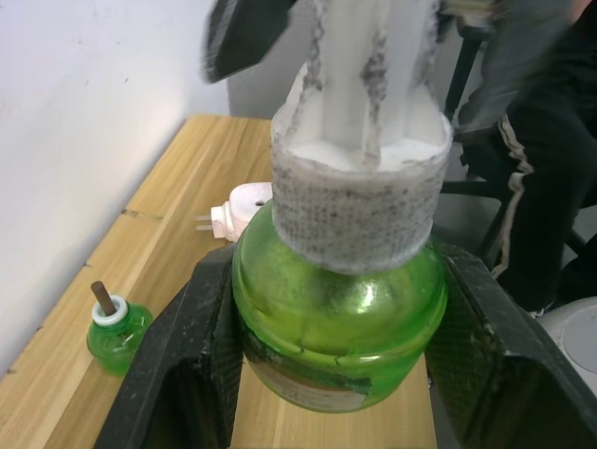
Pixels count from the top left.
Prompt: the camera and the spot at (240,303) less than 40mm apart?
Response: No.

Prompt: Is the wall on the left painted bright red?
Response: No, it's white.

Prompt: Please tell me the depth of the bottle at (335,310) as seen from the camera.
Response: 60mm.

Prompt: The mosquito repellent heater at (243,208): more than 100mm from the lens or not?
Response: Yes.

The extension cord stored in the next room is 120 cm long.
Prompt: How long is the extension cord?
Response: 120 cm

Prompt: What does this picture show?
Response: A gripper holds a shiny green object with a white collar above a wooden surface, with a small green bottle and a white plug-in device nearby.

